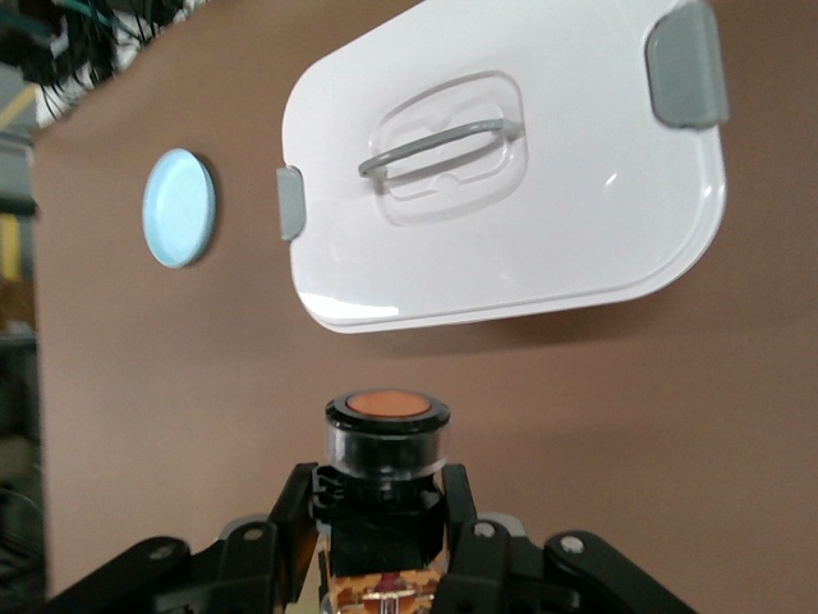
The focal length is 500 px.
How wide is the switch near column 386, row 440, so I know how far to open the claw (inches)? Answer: Close to 1.2 in.
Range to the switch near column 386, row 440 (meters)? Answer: It's about 0.128 m away.
